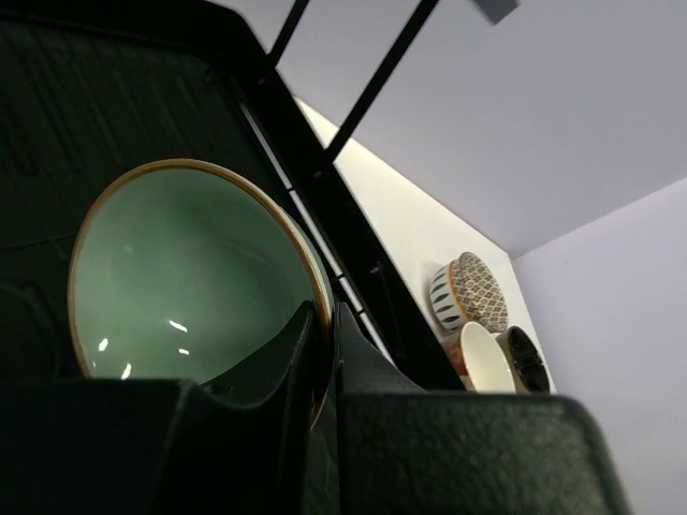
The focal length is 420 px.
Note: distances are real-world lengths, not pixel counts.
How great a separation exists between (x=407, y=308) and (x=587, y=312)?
2.192 ft

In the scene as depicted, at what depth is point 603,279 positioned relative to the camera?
84.5 centimetres

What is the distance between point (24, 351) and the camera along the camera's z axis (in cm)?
20.5

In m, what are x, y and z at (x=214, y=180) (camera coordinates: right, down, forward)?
(-0.044, -0.027, 0.144)

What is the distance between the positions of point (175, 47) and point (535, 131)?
549 millimetres

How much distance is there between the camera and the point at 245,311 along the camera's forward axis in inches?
6.71

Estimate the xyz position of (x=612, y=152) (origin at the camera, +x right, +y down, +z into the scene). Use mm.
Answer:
(474, -188, 729)

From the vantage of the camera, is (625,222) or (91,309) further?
(625,222)

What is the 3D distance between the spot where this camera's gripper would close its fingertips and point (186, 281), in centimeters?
6.3

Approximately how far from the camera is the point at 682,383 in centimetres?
70.6

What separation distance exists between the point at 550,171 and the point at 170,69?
25.70 inches

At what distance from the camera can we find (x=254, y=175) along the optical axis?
1.291 ft

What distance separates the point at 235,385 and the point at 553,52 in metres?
0.65

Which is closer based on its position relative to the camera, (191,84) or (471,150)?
(191,84)

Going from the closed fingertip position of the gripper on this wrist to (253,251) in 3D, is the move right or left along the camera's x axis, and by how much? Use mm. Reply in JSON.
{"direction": "left", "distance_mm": 28}

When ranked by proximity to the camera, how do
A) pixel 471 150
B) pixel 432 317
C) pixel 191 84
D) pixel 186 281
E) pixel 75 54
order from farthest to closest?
1. pixel 471 150
2. pixel 432 317
3. pixel 191 84
4. pixel 75 54
5. pixel 186 281

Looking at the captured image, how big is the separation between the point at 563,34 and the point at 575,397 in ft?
2.12

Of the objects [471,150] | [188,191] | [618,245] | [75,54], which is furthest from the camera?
[618,245]

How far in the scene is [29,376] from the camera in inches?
7.94

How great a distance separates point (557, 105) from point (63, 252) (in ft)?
2.19

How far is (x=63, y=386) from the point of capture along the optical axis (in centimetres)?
3.4

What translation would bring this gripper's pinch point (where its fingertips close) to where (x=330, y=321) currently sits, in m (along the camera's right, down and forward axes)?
(0.002, 0.001, -0.023)

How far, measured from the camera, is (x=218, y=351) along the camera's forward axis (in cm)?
17.3

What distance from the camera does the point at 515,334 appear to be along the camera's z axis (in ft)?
2.03

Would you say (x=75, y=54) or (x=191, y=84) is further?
(x=191, y=84)

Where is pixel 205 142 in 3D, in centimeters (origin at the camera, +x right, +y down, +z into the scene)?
(-12.0, -10.4, 36.7)

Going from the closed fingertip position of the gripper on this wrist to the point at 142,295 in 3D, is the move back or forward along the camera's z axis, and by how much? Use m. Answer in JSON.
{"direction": "forward", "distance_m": 0.021}
